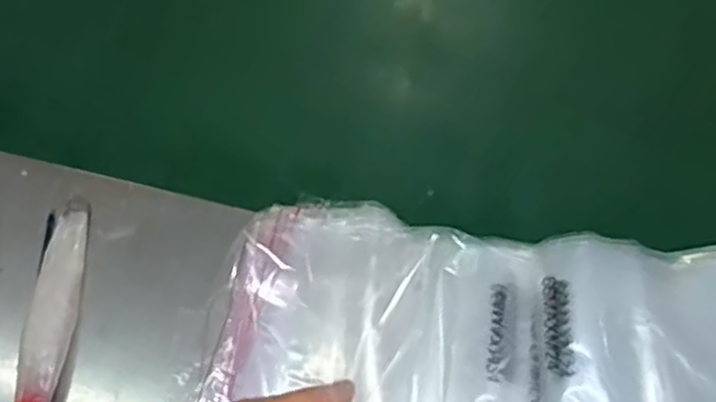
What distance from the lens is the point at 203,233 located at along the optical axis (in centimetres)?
52.5

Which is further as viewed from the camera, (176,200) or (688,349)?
(176,200)

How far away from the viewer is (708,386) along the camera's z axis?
45.7cm

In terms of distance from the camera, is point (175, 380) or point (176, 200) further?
point (176, 200)

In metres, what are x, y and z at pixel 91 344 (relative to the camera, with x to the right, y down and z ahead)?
(-0.181, 0.097, 0.471)

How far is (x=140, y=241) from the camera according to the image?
1.699 ft

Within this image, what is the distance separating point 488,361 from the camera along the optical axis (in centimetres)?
46.1

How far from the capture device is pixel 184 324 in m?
0.48

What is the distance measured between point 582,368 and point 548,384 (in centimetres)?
2.1

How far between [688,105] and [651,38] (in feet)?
0.26

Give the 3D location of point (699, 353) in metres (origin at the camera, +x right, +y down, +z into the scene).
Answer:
(0.196, 0.091, 0.469)

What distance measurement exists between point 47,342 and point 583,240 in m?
0.35

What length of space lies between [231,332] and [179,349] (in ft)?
0.14

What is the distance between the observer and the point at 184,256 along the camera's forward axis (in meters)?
0.51

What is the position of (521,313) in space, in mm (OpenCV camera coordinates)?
(99, 71, 484)

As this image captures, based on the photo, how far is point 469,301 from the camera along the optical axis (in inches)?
18.84

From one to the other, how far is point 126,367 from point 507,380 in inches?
9.50

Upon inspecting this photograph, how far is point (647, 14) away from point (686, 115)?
113 millimetres

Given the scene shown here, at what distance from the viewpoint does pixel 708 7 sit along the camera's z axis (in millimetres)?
809

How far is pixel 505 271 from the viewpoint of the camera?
0.50m
